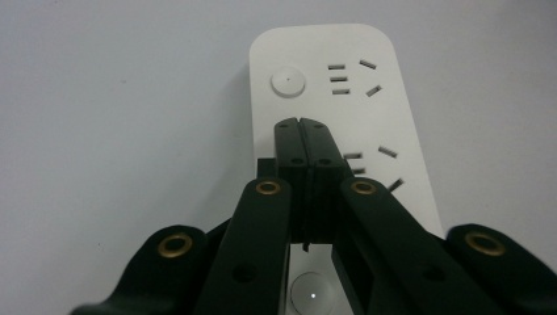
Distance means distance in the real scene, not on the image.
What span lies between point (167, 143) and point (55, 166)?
2.23 inches

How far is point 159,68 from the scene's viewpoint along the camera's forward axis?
0.539ft

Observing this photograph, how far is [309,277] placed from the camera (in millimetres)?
86

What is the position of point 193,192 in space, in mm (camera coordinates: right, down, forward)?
(-41, 17, 139)

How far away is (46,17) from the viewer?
0.580 feet

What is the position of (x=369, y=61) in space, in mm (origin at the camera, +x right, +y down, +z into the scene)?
(42, -45, 131)

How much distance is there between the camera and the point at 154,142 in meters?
0.15

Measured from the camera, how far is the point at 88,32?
6.83 inches

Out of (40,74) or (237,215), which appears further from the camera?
(40,74)

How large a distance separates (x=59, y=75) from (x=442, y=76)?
0.725 ft

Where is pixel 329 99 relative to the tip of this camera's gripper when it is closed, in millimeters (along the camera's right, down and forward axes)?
(17, -21, 17)

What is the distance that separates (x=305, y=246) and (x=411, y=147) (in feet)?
0.21

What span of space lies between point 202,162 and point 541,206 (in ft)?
0.56

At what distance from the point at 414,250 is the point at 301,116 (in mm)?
76

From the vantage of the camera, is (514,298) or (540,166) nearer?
(514,298)

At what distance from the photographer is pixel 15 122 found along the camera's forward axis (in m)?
0.15

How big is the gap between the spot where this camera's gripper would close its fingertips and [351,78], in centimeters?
4.6

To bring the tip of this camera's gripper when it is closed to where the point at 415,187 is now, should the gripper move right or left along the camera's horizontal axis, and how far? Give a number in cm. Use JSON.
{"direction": "right", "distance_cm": 4.9}

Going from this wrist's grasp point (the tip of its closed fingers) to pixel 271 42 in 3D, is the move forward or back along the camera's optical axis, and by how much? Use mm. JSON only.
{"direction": "forward", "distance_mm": 26}

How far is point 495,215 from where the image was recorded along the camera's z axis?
13.8 centimetres

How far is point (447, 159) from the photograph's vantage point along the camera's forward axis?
14.8cm

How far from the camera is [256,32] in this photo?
175 millimetres

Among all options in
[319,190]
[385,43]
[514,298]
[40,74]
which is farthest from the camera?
[40,74]

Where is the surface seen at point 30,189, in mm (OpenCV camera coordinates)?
(-122, 16, 139)

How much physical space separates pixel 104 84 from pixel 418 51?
185 mm

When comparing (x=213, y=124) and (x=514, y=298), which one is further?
(x=213, y=124)

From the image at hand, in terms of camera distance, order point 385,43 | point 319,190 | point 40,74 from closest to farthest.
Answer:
point 319,190 < point 385,43 < point 40,74
